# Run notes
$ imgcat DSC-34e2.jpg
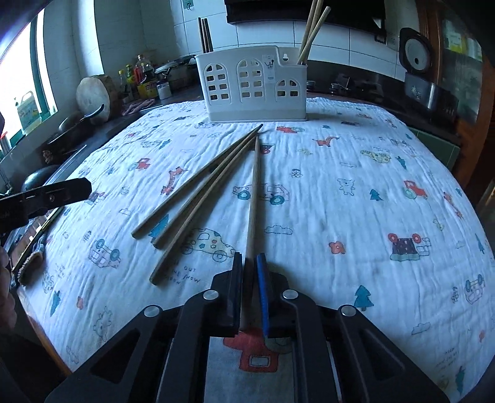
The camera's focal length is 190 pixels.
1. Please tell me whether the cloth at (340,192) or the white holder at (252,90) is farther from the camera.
the white holder
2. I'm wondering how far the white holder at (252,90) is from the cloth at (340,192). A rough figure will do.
232 mm
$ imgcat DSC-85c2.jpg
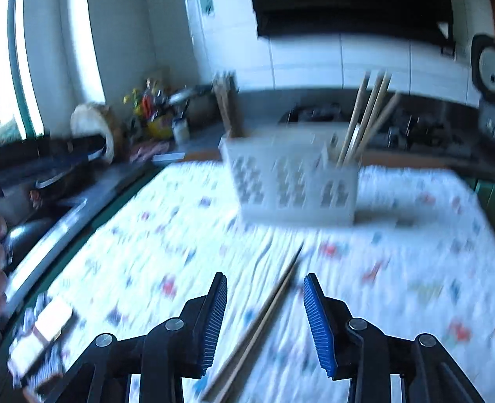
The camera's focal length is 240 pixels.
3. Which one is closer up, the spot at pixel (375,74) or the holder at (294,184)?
the holder at (294,184)
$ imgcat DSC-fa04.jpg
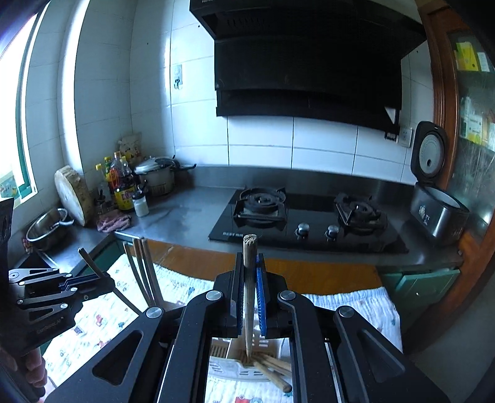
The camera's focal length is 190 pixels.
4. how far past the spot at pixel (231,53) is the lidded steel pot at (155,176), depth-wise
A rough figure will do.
209 mm
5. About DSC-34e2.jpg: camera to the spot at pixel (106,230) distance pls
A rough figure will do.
166 mm
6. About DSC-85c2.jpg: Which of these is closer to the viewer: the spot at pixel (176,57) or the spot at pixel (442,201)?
the spot at pixel (442,201)
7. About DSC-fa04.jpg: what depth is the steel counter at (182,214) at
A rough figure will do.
784 mm
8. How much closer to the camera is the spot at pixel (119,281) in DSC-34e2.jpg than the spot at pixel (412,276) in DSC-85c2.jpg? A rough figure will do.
121 mm
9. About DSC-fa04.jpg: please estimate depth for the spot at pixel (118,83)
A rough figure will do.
790 mm
